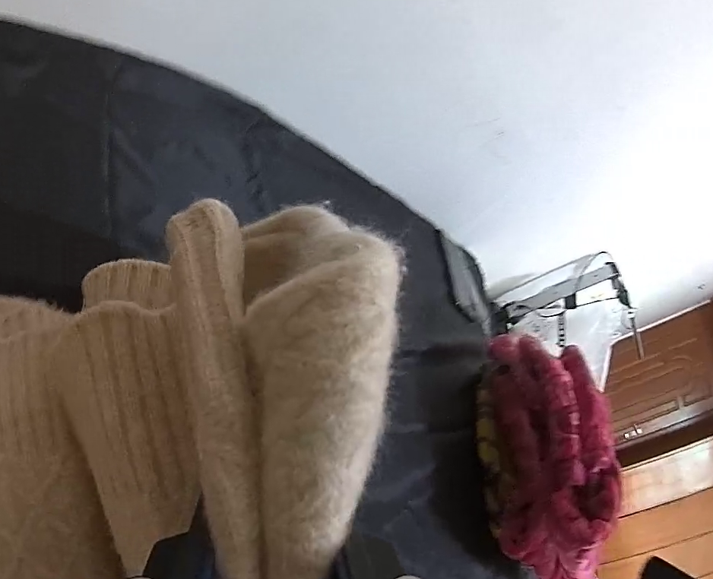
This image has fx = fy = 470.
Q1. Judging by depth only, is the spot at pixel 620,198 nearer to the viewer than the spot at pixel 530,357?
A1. No

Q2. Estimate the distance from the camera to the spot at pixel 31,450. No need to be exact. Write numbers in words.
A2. One hundred thirty-six millimetres

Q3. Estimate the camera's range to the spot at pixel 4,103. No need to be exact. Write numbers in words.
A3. Two hundred fifteen millimetres

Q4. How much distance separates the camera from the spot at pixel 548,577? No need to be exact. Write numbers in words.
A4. Five hundred eleven millimetres

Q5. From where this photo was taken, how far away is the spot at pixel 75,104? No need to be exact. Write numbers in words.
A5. Two hundred sixty-three millimetres

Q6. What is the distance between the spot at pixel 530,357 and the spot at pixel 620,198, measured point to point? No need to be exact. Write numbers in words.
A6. Five hundred sixty millimetres

